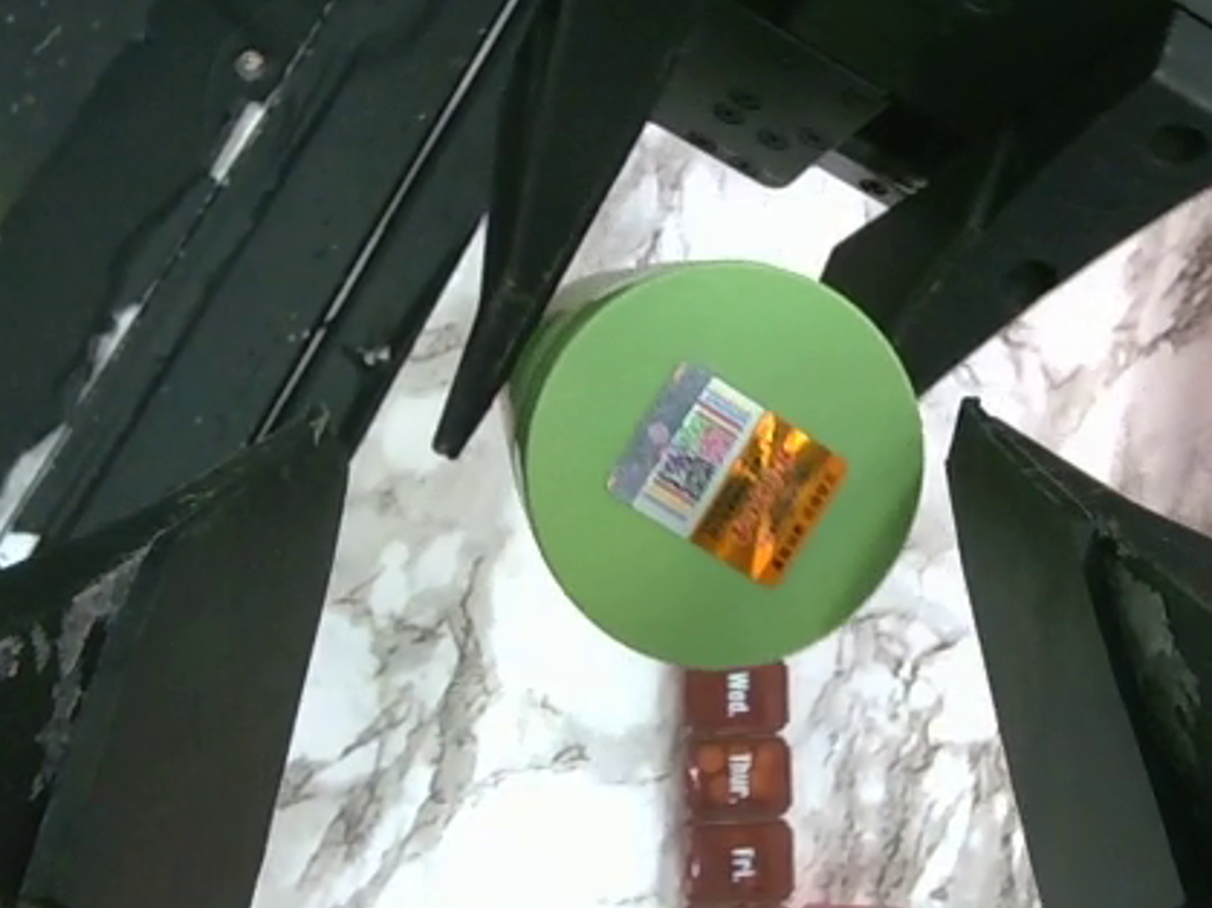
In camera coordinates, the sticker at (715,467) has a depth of 13.6 centimeters.
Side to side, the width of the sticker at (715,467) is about 2.5 centimeters.
